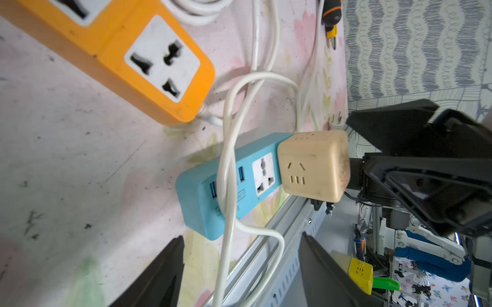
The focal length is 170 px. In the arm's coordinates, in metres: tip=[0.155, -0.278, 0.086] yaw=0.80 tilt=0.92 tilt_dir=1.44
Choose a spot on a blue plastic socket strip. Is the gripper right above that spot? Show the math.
Blue plastic socket strip: at (197, 197)
Spot straight below the gripper: (195, 222)
Offset right in the picture ≈ -0.004 m
Offset up in the picture ≈ 0.020 m
Picture right, in the arm's axes = (cos(yaw), sin(yaw)) = (cos(0.80), sin(0.80)) = (0.697, 0.717)
Picture up, in the arm's axes = (-sin(yaw), cos(yaw)) = (-0.717, 0.697)
Move = offset right × picture right + offset up × picture up = -0.004 × (0.697, 0.717) + 0.020 × (-0.717, 0.697) = (-0.017, 0.011) m
Goal = tip + move = (0.155, -0.278) + (-0.017, 0.011) = (0.138, -0.267) m
Length of the move = √((-0.017)² + 0.011²) = 0.02025 m
Lined up (within 0.02 m)? 0.02025 ≥ 0.02, so no
